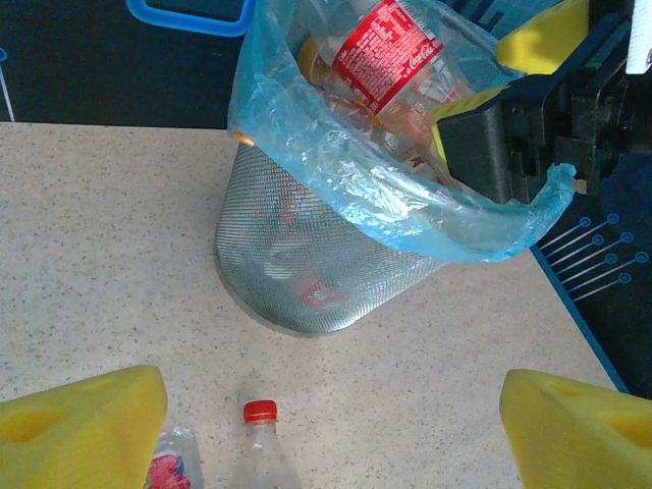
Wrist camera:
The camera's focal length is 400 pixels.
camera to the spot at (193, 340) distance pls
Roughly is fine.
16 inches.
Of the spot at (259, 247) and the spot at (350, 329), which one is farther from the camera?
The spot at (350, 329).
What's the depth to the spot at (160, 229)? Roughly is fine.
18 inches.
